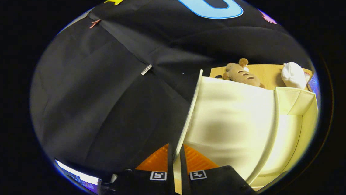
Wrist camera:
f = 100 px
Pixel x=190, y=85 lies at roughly 0.812 m from the camera.
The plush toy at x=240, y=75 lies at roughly 0.373 m from the camera.
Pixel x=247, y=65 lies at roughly 0.449 m from the camera.
